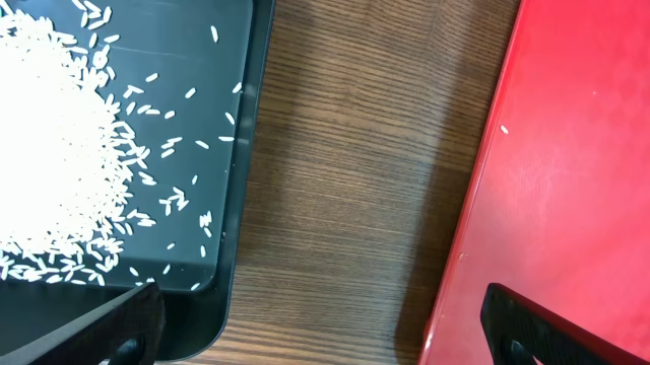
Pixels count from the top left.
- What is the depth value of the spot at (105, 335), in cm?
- About 7.1 centimetres.
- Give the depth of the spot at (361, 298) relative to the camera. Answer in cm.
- 20.7 centimetres, roughly.
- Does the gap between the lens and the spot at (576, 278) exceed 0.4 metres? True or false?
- false
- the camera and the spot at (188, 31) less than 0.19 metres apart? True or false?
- true
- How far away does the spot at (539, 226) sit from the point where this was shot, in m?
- Roughly 0.216 metres from the viewpoint.
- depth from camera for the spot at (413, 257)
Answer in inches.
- About 8.1 inches from the camera.
